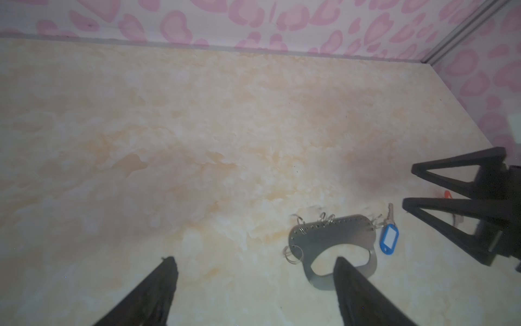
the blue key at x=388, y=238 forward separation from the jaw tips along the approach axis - 0.15 meters
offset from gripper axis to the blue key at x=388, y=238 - right by 0.22 meters and down by 0.15 meters
